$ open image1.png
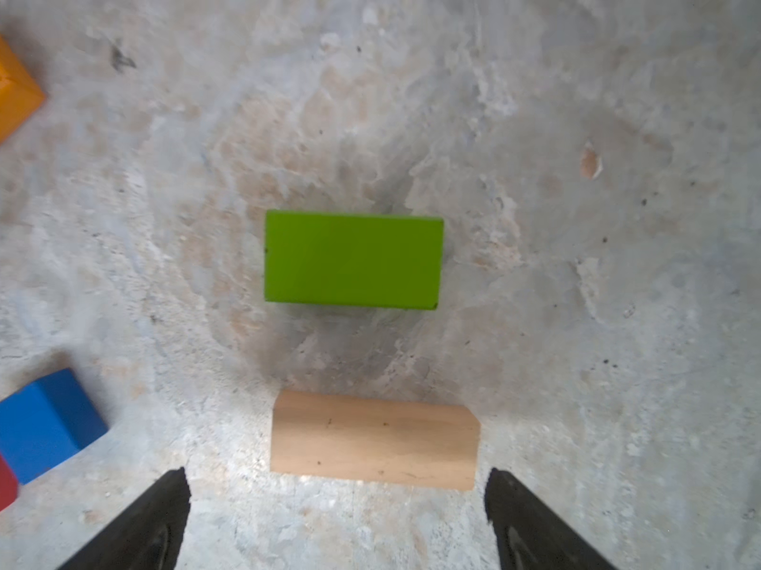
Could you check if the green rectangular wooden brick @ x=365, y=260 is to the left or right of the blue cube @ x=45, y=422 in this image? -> right
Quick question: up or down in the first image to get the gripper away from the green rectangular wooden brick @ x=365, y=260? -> down
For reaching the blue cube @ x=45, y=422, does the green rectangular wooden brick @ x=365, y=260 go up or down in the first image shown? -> down
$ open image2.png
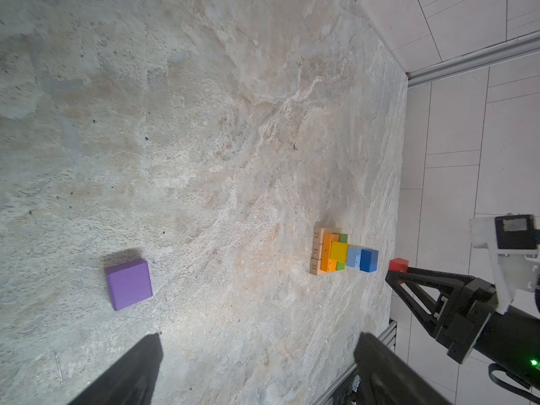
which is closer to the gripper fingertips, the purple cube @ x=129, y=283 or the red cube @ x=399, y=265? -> the purple cube
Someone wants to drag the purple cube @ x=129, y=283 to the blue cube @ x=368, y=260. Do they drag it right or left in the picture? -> right
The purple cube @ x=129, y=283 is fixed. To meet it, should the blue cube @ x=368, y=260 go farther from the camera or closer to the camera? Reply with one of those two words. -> closer
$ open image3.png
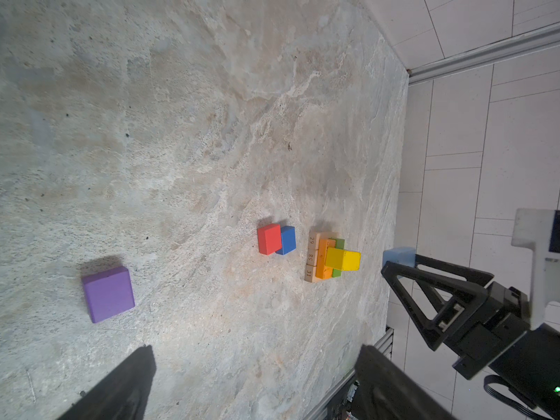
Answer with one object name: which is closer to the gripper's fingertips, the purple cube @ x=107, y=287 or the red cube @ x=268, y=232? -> the purple cube
